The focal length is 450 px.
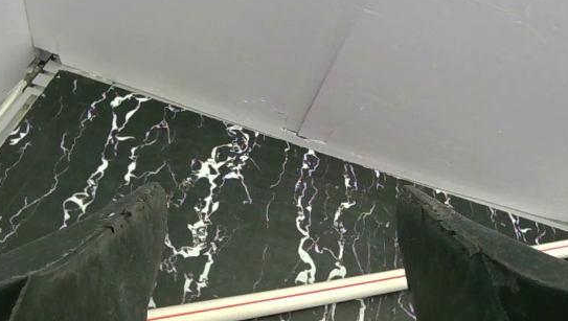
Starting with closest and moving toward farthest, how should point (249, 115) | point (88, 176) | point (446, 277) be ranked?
point (446, 277), point (88, 176), point (249, 115)

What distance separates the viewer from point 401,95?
58.8 cm

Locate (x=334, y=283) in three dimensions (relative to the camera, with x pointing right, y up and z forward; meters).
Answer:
(0.058, -0.141, 0.524)

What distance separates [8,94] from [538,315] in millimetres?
686

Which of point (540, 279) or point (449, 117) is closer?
point (540, 279)

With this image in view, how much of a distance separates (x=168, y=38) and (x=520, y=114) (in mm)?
468

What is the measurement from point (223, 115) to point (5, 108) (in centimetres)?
28.2

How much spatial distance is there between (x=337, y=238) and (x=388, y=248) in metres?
0.073

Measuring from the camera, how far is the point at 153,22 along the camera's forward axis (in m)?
0.562

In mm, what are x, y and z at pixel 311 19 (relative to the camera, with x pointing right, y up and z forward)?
(32, 166, 523)

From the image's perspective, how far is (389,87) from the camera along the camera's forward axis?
580 mm

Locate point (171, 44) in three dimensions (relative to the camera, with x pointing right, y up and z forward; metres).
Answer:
(-0.147, 0.152, 0.584)

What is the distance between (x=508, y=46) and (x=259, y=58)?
0.297 m

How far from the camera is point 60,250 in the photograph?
0.089 metres

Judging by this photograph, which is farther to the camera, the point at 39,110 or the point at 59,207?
the point at 39,110

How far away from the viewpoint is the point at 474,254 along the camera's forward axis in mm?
88

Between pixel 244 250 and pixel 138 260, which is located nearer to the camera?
pixel 138 260

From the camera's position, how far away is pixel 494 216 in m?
0.693

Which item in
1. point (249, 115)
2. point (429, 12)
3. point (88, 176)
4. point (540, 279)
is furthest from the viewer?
point (249, 115)

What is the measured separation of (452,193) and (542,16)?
0.306m

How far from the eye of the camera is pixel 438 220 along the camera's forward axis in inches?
4.26

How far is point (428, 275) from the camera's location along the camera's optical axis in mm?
117

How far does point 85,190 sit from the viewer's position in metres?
0.529
